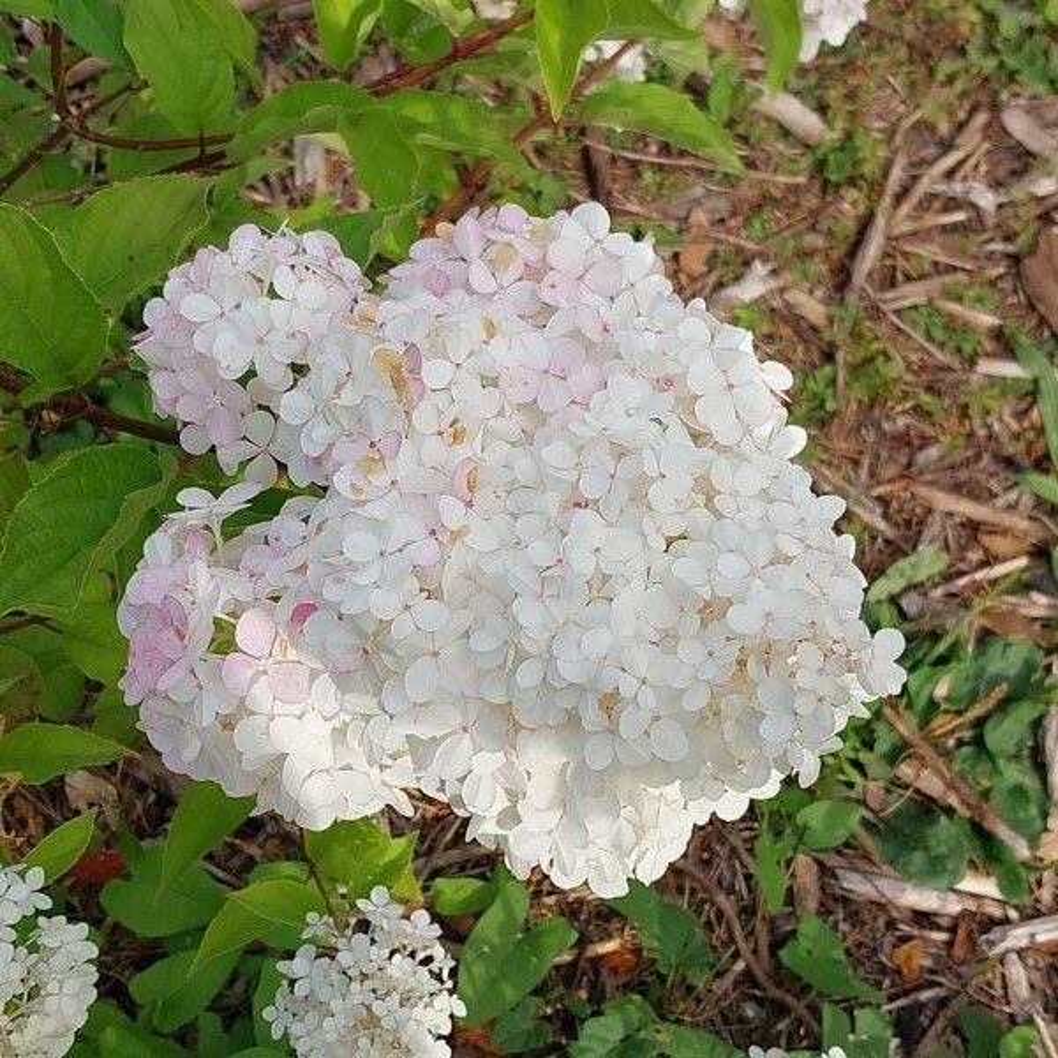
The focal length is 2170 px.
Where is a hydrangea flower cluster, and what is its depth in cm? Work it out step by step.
Pixel: (501, 552)
Opposite edges: (163, 409), (898, 685)
Size in pixels = sqrt((898 - 163)^2 + (685 - 409)^2) = 785 px
True size ≈ 18.9 cm
Distance from the camera = focal length * true size / size in pixels = 2170 * 18.9 / 785 = 52.2 cm
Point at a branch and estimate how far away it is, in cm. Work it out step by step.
Pixel: (519, 141)
Opposite edges: (420, 230), (635, 41)
Size in pixels = sqrt((635 - 420)^2 + (230 - 41)^2) = 286 px
True size ≈ 9.4 cm
Distance from the camera = focal length * true size / size in pixels = 2170 * 9.4 / 286 = 71.3 cm
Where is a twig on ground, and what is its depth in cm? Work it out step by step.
Pixel: (748, 947)
Opposite edges: (685, 859), (813, 1034)
Size in pixels = sqrt((813 - 685)^2 + (1034 - 859)^2) = 217 px
True size ≈ 8.2 cm
Distance from the camera = focal length * true size / size in pixels = 2170 * 8.2 / 217 = 82.0 cm
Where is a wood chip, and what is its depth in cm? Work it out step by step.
Pixel: (917, 894)
Opposite edges: (834, 879), (1007, 910)
Size in pixels = sqrt((1007 - 834)^2 + (910 - 879)^2) = 176 px
True size ≈ 6.8 cm
Distance from the camera = focal length * true size / size in pixels = 2170 * 6.8 / 176 = 83.8 cm
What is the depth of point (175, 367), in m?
0.55
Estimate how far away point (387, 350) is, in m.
0.53
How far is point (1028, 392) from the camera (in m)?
0.93
